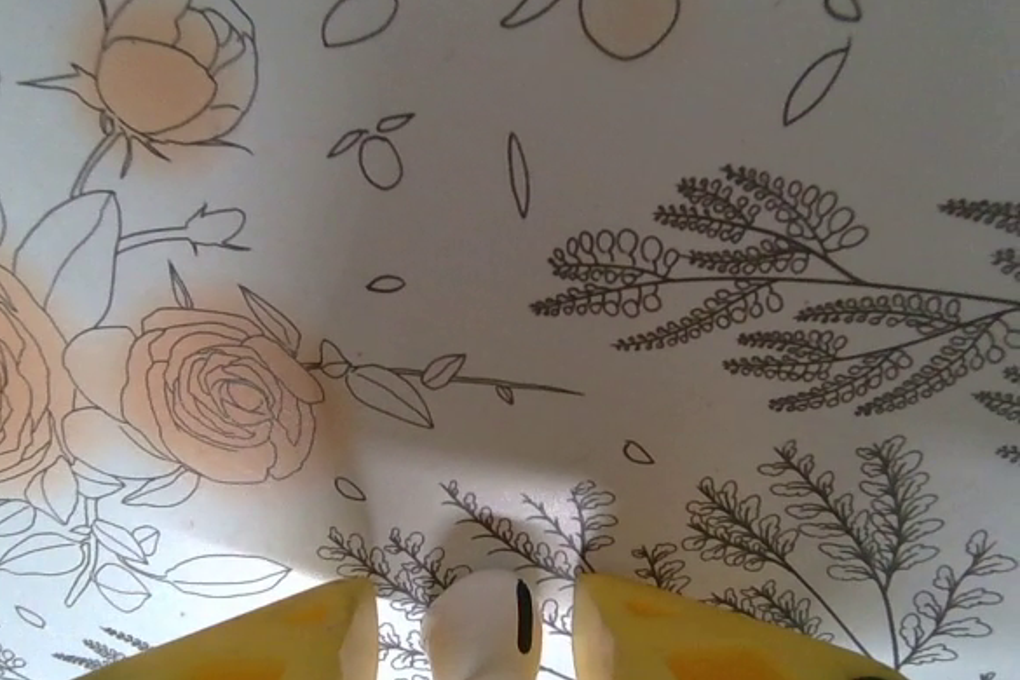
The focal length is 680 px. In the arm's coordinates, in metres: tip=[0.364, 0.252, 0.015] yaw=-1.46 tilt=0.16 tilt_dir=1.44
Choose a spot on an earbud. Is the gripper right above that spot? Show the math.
Earbud: pixel (483, 637)
Going straight down, the gripper lands at: (475, 607)
Offset right in the picture ≈ 0.002 m
Offset up in the picture ≈ 0.002 m
Picture right, in the arm's axes = (cos(yaw), sin(yaw)) = (cos(-1.46), sin(-1.46)) = (0.111, -0.994)
Picture up, in the arm's axes = (-sin(yaw), cos(yaw)) = (0.994, 0.111)
Move = offset right × picture right + offset up × picture up = 0.002 × (0.111, -0.994) + 0.002 × (0.994, 0.111) = (0.002, -0.002) m
Target = tip + move = (0.364, 0.252) + (0.002, -0.002) = (0.366, 0.250) m
Length of the move = √(0.002² + (-0.002)²) = 0.003 m
Lined up (within 0.02 m)? 0.003 < 0.02, so yes
